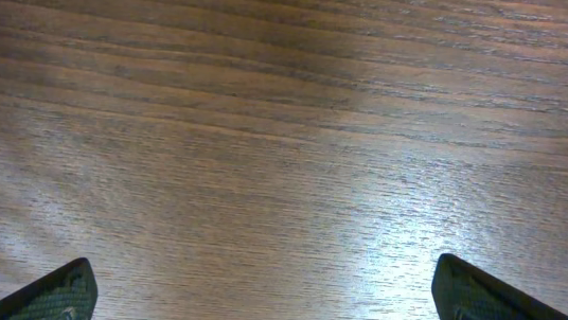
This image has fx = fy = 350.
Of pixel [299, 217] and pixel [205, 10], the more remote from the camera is pixel [299, 217].
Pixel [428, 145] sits 12.7 cm from the camera.
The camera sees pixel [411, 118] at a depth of 12.2 cm.
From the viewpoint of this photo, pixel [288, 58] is 11.1 cm away.
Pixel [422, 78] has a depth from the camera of 11.5 cm.
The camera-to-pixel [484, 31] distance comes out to 10.9 cm.
